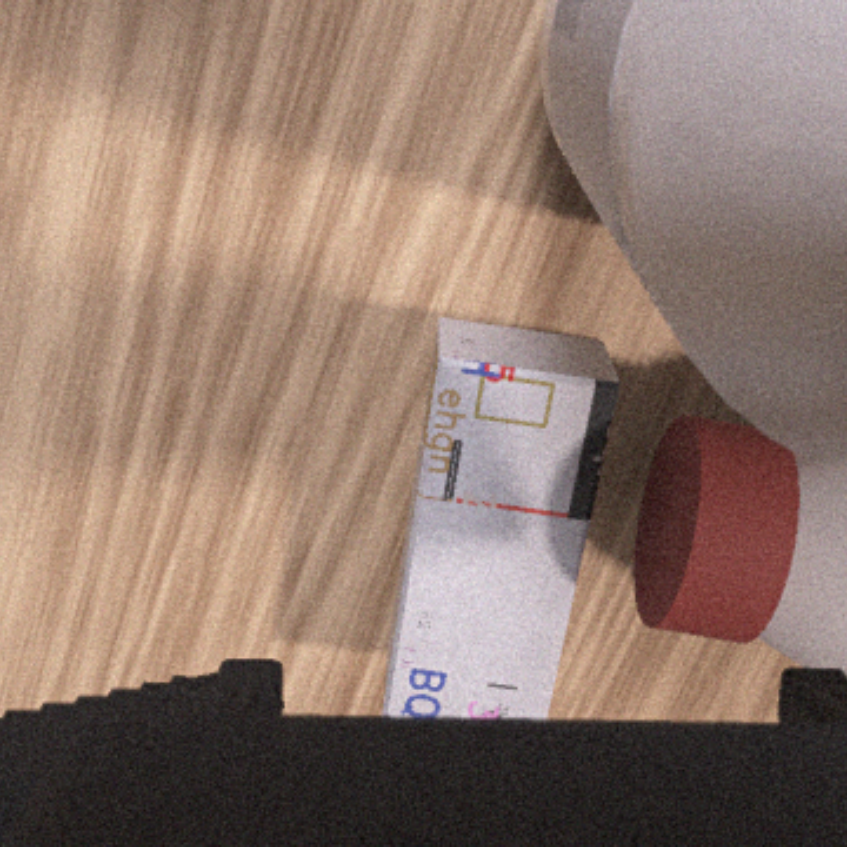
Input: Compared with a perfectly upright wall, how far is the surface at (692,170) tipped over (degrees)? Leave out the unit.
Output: 30
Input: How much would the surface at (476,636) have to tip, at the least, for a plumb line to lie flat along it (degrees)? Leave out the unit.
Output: 90
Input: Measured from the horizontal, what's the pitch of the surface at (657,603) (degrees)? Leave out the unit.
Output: 89
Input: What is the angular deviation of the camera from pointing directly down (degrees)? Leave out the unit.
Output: 21
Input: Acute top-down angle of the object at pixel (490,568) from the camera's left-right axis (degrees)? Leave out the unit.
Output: 82
